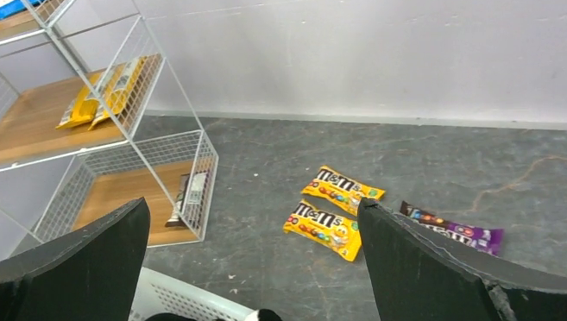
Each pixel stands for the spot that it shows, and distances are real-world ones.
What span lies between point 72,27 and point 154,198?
46.4 cm

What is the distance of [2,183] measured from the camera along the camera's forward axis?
758 millimetres

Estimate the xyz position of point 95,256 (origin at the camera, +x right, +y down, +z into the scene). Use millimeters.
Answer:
(-50, 26, 95)

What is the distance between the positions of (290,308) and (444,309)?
0.470m

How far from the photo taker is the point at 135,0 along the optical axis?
71.5 centimetres

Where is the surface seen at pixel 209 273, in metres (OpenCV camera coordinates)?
(-0.120, 0.180, 0.587)

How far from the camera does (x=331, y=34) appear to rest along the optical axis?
0.641 m

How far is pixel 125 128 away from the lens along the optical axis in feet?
1.506

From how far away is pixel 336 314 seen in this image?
1.640ft

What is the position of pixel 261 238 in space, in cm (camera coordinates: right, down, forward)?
(-3.6, 12.7, 60.6)

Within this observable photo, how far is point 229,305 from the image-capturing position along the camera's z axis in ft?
1.409

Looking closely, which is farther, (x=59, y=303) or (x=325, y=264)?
(x=325, y=264)

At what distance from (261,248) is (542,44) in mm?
505

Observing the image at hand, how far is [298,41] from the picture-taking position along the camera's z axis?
67.4 cm

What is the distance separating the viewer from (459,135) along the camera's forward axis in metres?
0.648

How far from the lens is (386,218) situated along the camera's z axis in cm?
12.1

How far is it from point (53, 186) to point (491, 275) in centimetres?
99.2

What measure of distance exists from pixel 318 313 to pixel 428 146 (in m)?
0.336

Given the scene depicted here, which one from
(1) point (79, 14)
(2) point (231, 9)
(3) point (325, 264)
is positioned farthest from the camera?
(1) point (79, 14)

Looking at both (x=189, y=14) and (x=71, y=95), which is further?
(x=189, y=14)

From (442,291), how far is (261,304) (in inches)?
19.17

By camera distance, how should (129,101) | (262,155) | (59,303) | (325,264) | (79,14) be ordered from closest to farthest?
(59,303)
(129,101)
(325,264)
(262,155)
(79,14)

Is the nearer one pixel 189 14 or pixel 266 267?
pixel 266 267
